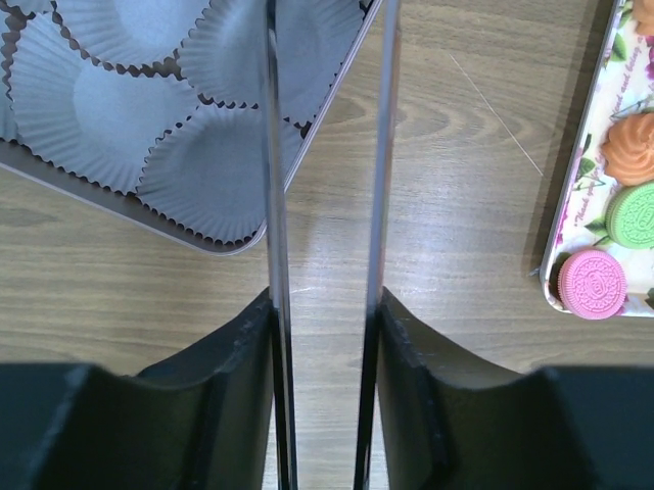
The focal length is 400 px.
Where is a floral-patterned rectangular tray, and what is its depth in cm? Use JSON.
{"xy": [623, 82], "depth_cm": 22.7}
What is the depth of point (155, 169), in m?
0.194
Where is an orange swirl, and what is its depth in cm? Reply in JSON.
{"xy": [627, 150], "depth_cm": 23.0}
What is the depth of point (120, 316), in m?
0.247
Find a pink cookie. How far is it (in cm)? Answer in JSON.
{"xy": [591, 278], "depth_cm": 25.3}
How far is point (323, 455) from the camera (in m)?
0.299
